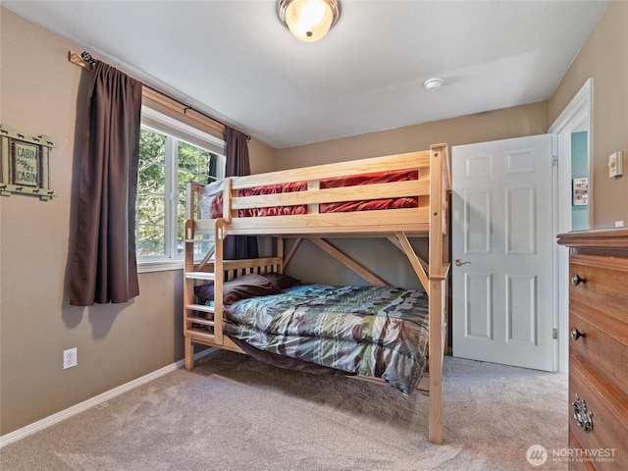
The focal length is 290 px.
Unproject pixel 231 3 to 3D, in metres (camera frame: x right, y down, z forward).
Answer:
(-0.43, -1.21, 1.49)

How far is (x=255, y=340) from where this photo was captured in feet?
6.74

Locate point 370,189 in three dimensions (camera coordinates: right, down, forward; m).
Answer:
(0.33, -0.27, 1.69)

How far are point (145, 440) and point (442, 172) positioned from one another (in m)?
2.13

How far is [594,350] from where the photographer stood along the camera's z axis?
29.4 inches

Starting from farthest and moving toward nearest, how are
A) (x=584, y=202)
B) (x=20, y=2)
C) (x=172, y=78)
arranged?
(x=584, y=202) → (x=172, y=78) → (x=20, y=2)

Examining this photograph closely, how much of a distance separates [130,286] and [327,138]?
2559mm

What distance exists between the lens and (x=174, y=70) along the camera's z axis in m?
2.06

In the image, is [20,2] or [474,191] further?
[474,191]

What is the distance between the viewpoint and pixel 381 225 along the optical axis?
166 centimetres

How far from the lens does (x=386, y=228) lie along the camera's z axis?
1.66 meters

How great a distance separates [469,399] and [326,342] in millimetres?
1085

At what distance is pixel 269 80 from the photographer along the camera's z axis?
7.26 ft

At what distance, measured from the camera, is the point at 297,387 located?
7.03 feet

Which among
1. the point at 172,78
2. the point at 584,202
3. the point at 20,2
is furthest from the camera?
the point at 584,202

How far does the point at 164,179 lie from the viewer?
248cm

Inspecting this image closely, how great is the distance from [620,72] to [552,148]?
0.99 m

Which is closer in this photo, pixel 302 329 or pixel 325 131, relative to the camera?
pixel 302 329

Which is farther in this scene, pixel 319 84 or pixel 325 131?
pixel 325 131

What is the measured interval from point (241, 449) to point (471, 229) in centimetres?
242

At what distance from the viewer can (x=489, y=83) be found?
2.23m

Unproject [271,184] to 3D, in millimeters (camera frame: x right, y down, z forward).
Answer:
(-303, -359, 2035)

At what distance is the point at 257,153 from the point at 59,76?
1.94 metres
